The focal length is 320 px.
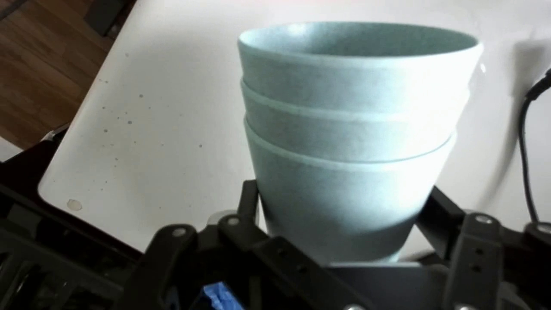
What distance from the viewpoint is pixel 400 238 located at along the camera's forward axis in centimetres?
12.8

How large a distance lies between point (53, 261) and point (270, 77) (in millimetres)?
303

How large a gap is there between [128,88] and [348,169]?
206 mm

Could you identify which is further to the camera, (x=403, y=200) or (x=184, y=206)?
(x=184, y=206)

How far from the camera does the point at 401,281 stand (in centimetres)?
8.9

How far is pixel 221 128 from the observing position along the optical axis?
0.252m

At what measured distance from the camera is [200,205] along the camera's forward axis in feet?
0.943

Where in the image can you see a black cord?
[526,163]

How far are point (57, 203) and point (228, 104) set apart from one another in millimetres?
194

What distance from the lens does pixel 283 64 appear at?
86mm

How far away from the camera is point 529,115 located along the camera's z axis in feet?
0.798

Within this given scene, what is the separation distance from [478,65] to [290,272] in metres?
0.223

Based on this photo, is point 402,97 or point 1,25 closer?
point 402,97

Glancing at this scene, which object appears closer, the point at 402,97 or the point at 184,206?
the point at 402,97

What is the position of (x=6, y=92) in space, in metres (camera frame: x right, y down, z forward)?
(-1.067, -0.256, 1.244)

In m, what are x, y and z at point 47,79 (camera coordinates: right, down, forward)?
(-0.884, -0.301, 1.215)

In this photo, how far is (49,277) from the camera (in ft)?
1.043

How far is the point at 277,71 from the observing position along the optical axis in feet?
0.289
